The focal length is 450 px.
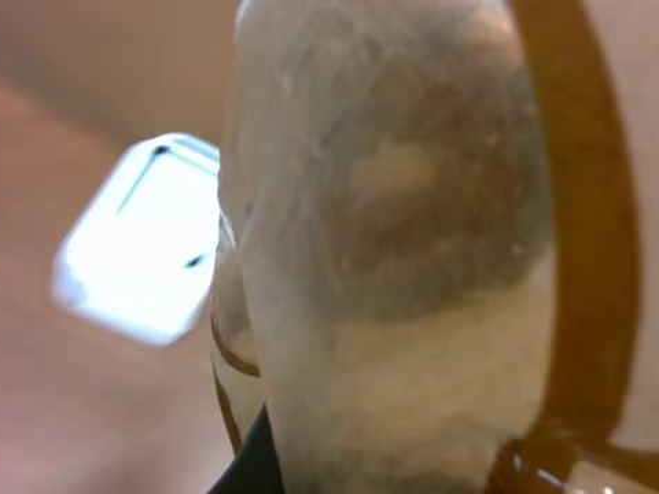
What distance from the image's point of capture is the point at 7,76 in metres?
0.41

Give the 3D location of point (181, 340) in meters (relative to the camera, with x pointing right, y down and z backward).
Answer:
(-0.111, 0.071, -0.334)

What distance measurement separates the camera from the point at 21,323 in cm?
30.1

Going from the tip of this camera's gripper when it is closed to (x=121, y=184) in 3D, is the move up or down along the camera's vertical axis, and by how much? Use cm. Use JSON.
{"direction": "up", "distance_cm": 7.7}

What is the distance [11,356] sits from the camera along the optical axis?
0.947ft

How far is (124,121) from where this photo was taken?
42.1cm

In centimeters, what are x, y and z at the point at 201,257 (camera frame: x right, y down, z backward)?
(-8.7, 0.7, -30.2)

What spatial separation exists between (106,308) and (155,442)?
104mm

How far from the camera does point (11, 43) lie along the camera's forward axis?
15.73 inches

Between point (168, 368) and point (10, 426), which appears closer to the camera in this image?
point (10, 426)

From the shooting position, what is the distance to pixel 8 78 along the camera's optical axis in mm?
407

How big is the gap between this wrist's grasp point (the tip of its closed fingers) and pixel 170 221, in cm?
24.1

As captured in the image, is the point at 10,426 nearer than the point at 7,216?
Yes

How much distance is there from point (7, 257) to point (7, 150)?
0.346 ft

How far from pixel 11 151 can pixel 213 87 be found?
0.592 feet

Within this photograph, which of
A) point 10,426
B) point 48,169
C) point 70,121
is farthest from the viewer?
point 70,121

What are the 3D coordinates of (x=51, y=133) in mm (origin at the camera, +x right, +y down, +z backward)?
(-247, -101, -391)

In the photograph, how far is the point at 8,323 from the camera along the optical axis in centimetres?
29.8

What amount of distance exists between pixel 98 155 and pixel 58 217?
0.242 ft

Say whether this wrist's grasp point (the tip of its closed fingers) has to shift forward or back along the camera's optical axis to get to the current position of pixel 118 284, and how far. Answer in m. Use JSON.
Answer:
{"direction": "forward", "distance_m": 0.210}

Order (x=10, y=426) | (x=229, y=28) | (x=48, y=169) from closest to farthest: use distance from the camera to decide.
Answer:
(x=10, y=426) < (x=229, y=28) < (x=48, y=169)

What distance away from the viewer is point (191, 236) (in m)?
0.30

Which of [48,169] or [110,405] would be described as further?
[48,169]

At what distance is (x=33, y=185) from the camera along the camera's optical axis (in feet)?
1.18

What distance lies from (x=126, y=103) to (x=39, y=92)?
8.8 cm

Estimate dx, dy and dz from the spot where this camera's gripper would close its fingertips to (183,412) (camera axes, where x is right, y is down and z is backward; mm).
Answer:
(-101, 81, -213)

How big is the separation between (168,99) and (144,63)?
33mm
